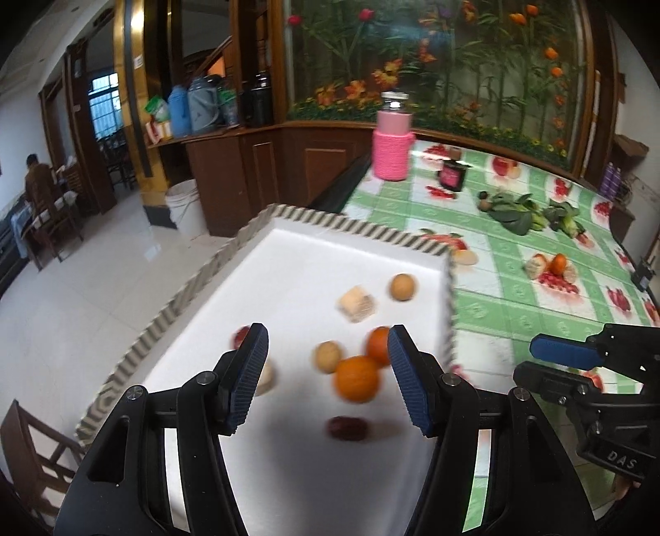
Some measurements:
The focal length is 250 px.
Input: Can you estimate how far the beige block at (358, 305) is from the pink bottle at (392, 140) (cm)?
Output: 37.6
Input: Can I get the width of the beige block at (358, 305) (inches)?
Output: 1.1
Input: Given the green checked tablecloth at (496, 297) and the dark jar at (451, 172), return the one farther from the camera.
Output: dark jar
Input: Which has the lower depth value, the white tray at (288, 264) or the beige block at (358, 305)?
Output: beige block
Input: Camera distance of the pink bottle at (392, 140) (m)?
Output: 0.439
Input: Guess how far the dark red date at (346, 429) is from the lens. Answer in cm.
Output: 13.8
